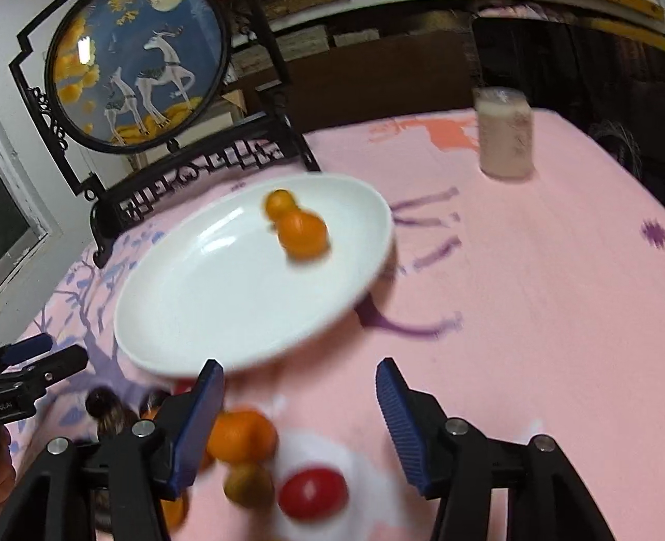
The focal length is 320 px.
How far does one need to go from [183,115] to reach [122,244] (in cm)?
23.5

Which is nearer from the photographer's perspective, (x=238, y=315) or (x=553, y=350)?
(x=553, y=350)

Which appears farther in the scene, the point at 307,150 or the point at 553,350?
the point at 307,150

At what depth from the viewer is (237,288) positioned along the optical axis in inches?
10.48

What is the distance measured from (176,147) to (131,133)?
80 mm

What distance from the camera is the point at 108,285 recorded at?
0.356m

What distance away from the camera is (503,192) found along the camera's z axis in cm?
28.2

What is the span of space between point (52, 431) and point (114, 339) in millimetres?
121

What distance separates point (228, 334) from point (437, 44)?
1053 millimetres

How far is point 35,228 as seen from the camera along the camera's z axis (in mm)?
912

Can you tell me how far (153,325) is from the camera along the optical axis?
0.245 m

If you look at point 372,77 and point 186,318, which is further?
point 372,77

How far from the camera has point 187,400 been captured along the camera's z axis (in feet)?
0.280

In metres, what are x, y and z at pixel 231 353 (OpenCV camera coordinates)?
(-0.070, 0.058, 0.209)

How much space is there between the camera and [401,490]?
0.407 feet

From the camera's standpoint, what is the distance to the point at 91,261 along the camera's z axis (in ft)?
1.460

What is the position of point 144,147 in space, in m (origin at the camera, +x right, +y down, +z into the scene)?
(-0.283, -0.194, 0.400)
